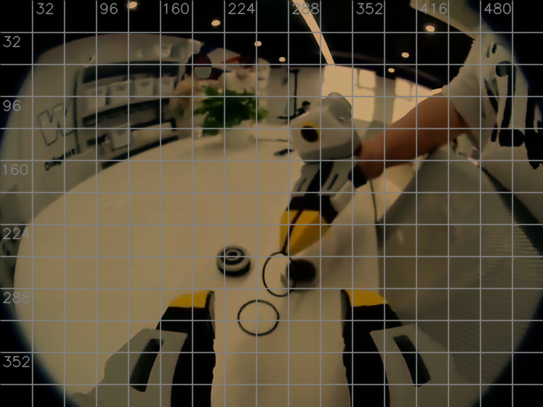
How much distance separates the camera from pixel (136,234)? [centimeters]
25.5 cm
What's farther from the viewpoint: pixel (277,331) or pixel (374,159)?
pixel (374,159)
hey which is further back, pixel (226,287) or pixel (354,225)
pixel (354,225)
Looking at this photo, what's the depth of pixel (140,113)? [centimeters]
178.3 cm
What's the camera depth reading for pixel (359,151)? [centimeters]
20.6 cm
